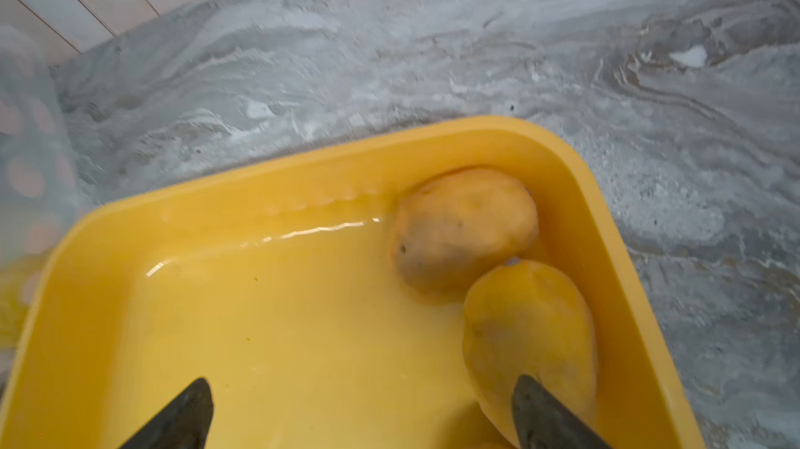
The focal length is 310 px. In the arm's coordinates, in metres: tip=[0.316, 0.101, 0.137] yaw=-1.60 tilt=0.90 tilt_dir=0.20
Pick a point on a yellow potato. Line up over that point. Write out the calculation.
Yellow potato: at (527, 316)
Spot straight below the gripper: (417, 377)
Gap right in the picture ≈ 0.059 m
Gap up in the picture ≈ 0.028 m
Picture right, in the arm's axes = (cos(yaw), sin(yaw)) = (cos(-1.60), sin(-1.60)) = (-0.029, -1.000)
Picture up, in the arm's axes = (-sin(yaw), cos(yaw)) = (1.000, -0.029)
Move = gap right × picture right + gap up × picture up = 0.059 × (-0.029, -1.000) + 0.028 × (1.000, -0.029) = (0.026, -0.060) m
Target = tip + move = (0.316, 0.101) + (0.026, -0.060) = (0.342, 0.041) m
Length of the move = √(0.026² + (-0.060)²) = 0.065 m
Already lined up (within 0.02 m)? 0.065 ≥ 0.02, so no
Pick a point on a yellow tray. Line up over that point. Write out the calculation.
Yellow tray: at (229, 277)
Spot straight below the gripper: (417, 377)
Gap right in the picture ≈ -0.154 m
Gap up in the picture ≈ 0.070 m
Picture right, in the arm's axes = (cos(yaw), sin(yaw)) = (cos(-1.60), sin(-1.60)) = (-0.029, -1.000)
Picture up, in the arm's axes = (-sin(yaw), cos(yaw)) = (1.000, -0.029)
Move = gap right × picture right + gap up × picture up = -0.154 × (-0.029, -1.000) + 0.070 × (1.000, -0.029) = (0.074, 0.152) m
Target = tip + move = (0.316, 0.101) + (0.074, 0.152) = (0.390, 0.253) m
Length of the move = √(0.074² + 0.152²) = 0.169 m
Already lined up (within 0.02 m)? 0.169 ≥ 0.02, so no
